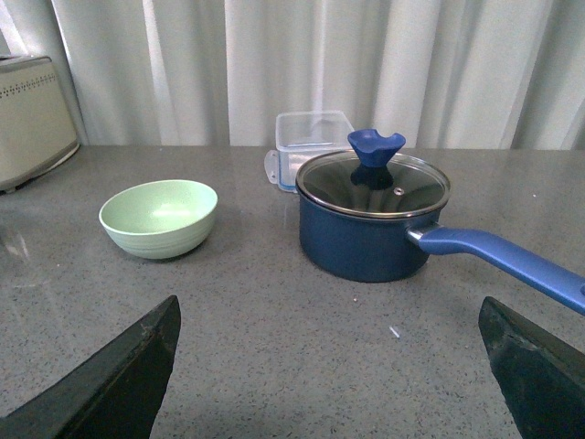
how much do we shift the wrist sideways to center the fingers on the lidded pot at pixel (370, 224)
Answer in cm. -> right 6.6 cm
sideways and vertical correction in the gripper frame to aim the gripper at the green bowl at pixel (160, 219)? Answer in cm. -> left 18.7 cm, then down 16.8 cm
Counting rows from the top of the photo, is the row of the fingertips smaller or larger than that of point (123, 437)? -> smaller
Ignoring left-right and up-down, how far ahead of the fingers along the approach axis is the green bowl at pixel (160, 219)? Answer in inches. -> about 13.7 in
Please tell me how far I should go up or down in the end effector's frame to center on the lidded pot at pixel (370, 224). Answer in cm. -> down 10.6 cm
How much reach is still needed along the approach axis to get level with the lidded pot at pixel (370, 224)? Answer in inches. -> about 8.9 in
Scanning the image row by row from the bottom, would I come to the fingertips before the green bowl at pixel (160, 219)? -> yes
